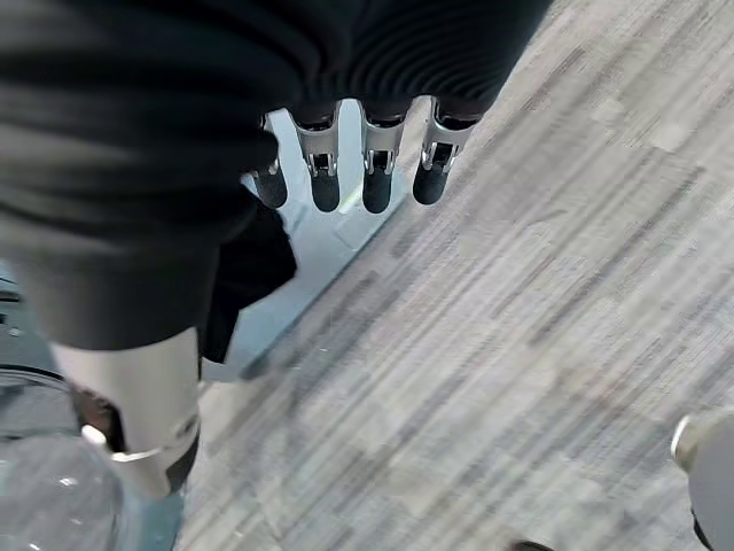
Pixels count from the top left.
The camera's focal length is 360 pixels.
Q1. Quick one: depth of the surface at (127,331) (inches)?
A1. 2.4

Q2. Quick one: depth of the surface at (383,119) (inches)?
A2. 4.9

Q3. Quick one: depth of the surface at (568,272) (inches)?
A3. 21.3

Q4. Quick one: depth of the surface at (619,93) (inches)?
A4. 23.0

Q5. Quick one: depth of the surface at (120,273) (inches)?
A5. 2.2

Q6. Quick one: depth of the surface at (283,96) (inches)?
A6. 2.4

